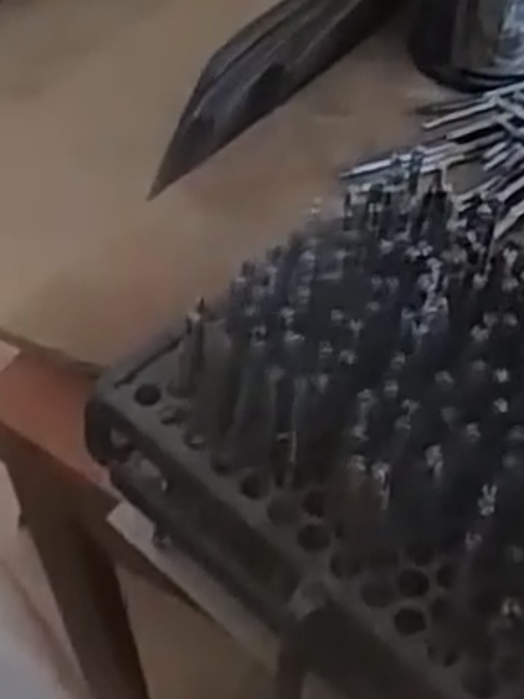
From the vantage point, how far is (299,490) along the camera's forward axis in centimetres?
32.9

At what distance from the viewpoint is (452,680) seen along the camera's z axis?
28.9cm

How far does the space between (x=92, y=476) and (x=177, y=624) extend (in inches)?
18.25

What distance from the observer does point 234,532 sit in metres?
0.335

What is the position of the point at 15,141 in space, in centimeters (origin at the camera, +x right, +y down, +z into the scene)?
(-26.7, -22.8, 123.8)

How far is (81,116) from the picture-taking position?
1236mm

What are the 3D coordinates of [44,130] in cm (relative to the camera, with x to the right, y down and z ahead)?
(-23.7, -24.0, 123.9)

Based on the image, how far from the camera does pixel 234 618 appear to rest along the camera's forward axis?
0.381m

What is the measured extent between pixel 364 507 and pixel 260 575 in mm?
45

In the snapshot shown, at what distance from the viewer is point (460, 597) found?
0.298 meters

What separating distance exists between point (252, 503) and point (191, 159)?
0.237 meters

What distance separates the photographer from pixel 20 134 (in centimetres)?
124.0

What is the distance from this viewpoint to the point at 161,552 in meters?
0.403

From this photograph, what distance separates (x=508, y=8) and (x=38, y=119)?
2.632 feet

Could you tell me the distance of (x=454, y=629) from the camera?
0.295 metres

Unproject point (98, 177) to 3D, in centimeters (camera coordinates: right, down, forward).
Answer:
(-17.4, -18.4, 120.7)
